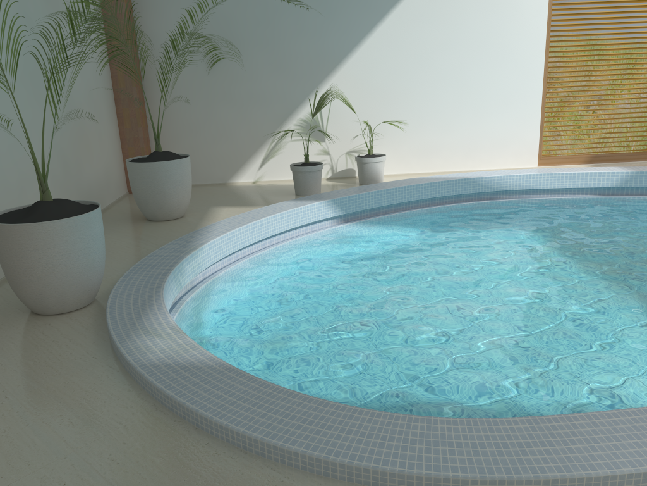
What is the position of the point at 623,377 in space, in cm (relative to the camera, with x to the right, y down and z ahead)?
(166, 74, 309)

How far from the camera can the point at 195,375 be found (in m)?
2.64

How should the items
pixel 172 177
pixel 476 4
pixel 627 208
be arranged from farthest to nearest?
pixel 476 4
pixel 627 208
pixel 172 177

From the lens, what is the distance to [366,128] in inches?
304

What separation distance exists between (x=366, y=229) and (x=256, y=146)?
7.73 feet

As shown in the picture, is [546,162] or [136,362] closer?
[136,362]

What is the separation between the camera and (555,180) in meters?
7.24

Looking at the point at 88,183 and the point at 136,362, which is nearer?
the point at 136,362

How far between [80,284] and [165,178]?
7.60 ft

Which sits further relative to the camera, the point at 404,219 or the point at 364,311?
the point at 404,219

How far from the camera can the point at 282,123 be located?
25.1ft

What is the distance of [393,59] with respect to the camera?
7487 mm

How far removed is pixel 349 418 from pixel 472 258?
3195mm

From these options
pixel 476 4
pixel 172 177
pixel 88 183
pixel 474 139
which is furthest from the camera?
pixel 474 139

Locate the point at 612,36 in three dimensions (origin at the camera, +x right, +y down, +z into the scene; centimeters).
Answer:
(702, -501, 1361)

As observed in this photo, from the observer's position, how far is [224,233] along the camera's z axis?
5.05m

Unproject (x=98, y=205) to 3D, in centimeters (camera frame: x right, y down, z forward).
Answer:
(-150, -25, 375)

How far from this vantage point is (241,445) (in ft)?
7.31

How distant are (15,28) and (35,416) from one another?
11.9 feet

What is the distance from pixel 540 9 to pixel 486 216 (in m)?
3.03

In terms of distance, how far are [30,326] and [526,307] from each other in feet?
10.9

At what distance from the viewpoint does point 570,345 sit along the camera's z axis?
3.47m

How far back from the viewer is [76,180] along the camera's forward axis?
583cm
